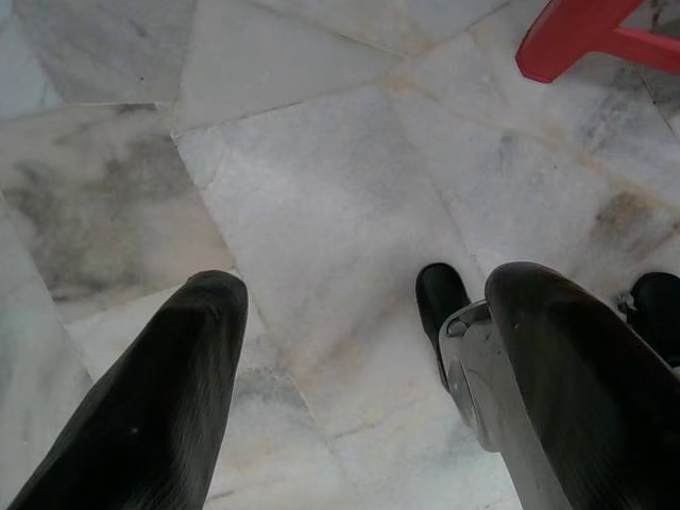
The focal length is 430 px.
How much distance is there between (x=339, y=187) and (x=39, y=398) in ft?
1.98

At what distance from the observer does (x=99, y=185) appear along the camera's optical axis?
0.69 metres

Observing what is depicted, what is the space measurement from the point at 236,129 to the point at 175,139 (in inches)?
3.89

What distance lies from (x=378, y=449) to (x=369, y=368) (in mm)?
124

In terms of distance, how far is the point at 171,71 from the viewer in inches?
26.36

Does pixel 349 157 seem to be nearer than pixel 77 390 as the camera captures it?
Yes

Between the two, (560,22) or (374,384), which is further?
(374,384)

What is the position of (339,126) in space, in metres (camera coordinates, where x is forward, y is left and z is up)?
(0.642, 0.006, 0.189)

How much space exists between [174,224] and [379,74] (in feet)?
1.26

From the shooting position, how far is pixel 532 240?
0.62 metres

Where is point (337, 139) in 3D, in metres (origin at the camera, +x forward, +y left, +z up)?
(0.642, 0.010, 0.170)

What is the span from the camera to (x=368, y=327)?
2.117 ft

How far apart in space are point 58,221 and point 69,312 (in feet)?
0.49

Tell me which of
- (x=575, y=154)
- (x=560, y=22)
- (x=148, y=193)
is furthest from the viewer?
(x=148, y=193)

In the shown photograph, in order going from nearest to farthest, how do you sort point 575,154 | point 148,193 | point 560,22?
point 560,22
point 575,154
point 148,193

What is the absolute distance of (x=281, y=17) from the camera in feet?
2.13

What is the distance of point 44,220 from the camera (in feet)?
2.31

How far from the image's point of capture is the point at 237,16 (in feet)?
2.15

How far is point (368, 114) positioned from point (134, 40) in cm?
39.0

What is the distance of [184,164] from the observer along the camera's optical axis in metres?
0.67

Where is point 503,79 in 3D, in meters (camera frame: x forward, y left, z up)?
(0.618, -0.228, 0.251)

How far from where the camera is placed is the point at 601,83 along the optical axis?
60.7 cm

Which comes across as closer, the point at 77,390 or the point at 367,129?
the point at 367,129
